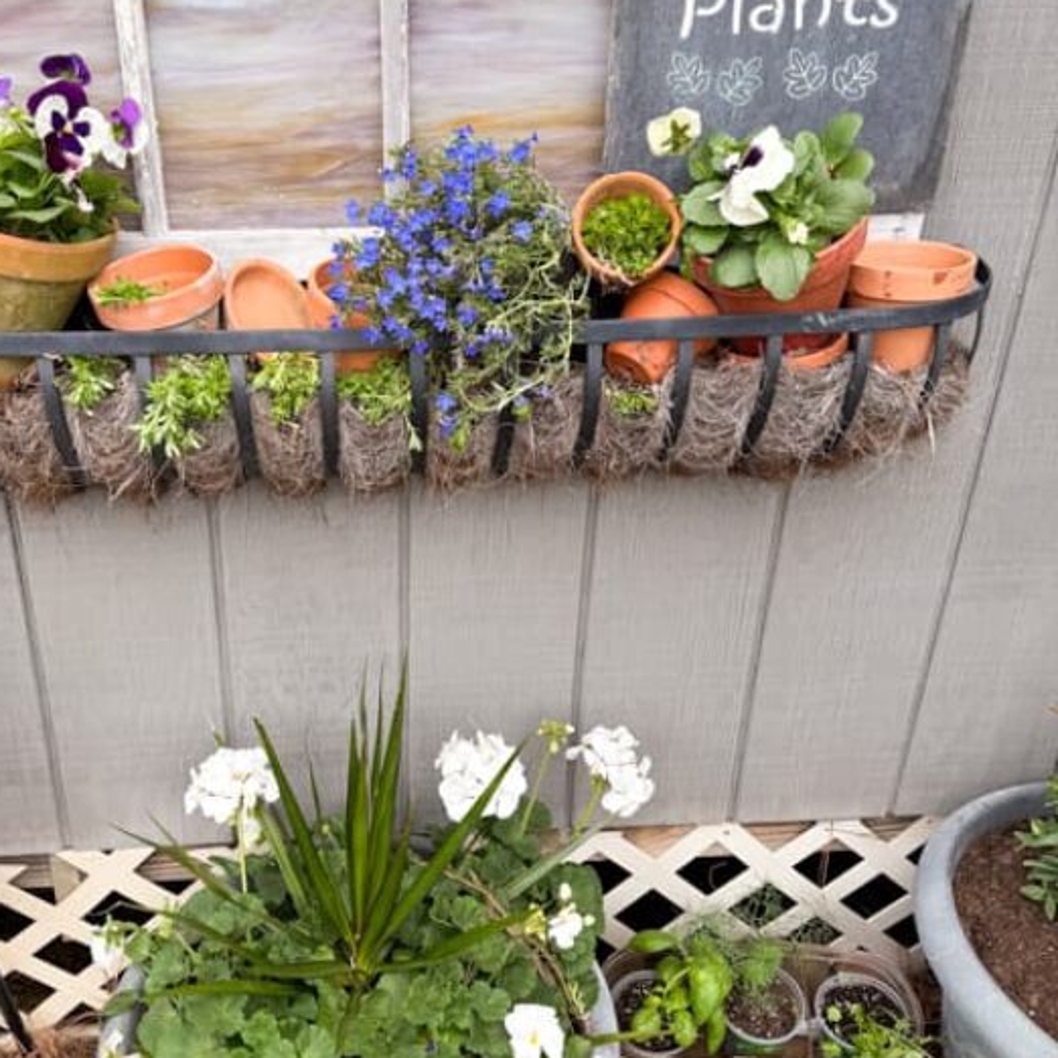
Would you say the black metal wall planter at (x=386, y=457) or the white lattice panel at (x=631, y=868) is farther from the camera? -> the white lattice panel
